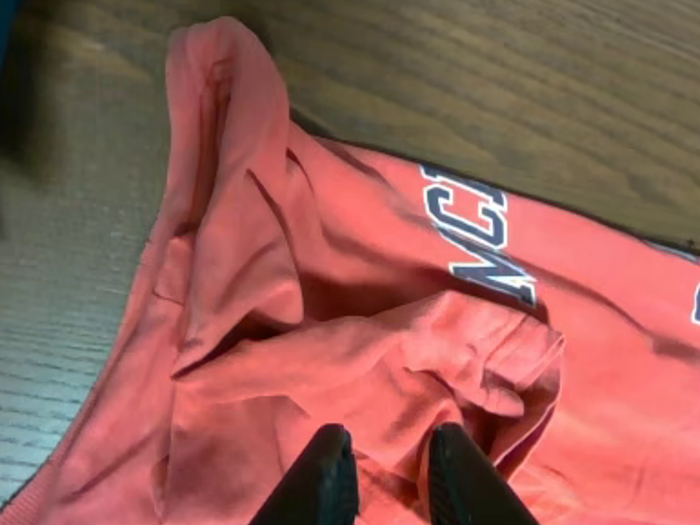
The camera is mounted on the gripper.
### Locate the shirt with one point. Don't guess: give "null" if it isn't shown.
(350, 316)

